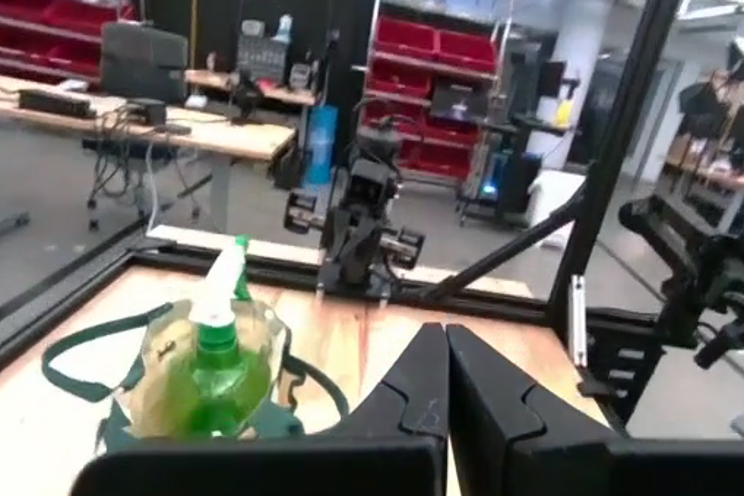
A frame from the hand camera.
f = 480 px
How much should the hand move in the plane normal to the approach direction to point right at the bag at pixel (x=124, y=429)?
17.9 cm to the left and 13.4 cm down.
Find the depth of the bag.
Approx. 28.4 cm.
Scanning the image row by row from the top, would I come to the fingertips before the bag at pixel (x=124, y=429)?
Yes.
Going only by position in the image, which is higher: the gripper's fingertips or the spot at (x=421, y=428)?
The gripper's fingertips.
